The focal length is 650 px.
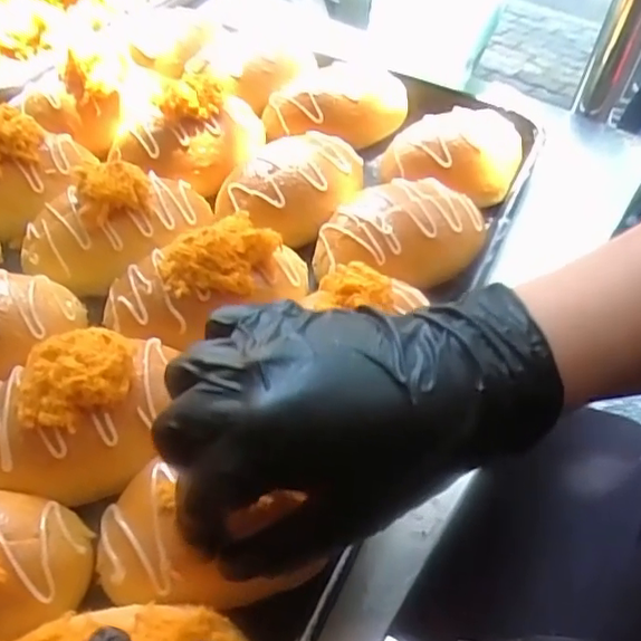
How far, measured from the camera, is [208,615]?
272mm

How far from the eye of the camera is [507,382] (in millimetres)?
226

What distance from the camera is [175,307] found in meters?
0.374

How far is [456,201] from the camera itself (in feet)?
1.477

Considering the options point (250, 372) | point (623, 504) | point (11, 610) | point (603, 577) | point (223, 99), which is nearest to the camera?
point (250, 372)

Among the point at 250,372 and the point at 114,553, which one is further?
the point at 114,553

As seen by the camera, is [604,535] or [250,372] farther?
[604,535]

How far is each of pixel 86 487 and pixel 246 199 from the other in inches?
8.65

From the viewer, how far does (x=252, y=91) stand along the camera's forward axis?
0.555 metres

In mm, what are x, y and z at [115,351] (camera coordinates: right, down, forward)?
(-101, 15, 322)

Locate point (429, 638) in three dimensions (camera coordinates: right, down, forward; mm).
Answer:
(68, 199, 409)

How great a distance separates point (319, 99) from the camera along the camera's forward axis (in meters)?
0.524

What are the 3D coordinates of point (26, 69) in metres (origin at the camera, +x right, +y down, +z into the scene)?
(-0.268, -0.228, 0.596)

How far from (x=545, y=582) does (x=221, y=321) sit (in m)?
0.234

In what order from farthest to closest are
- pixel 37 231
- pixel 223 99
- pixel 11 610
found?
pixel 223 99 > pixel 37 231 > pixel 11 610

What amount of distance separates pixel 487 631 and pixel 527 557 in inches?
1.84

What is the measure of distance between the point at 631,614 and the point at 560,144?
1.436 feet

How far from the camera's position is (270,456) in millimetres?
212

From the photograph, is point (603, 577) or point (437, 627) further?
point (437, 627)

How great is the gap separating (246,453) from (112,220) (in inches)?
10.09

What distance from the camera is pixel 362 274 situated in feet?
1.200

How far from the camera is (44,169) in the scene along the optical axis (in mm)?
458

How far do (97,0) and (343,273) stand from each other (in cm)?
45.2
